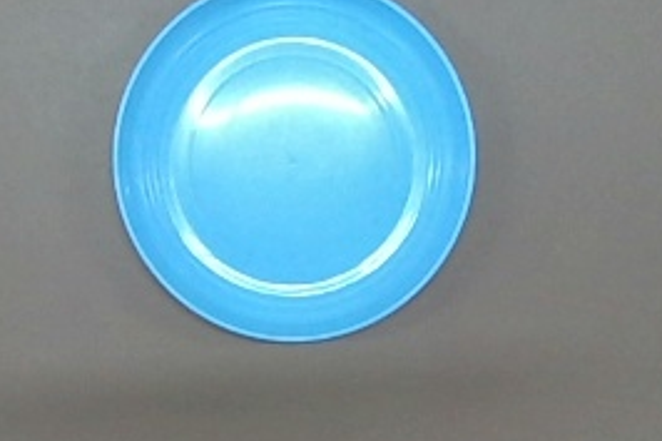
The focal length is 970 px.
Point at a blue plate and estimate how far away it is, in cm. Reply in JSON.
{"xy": [294, 128], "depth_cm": 53.8}
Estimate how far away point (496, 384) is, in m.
0.574
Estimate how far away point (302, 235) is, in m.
0.549
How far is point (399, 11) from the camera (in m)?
0.513
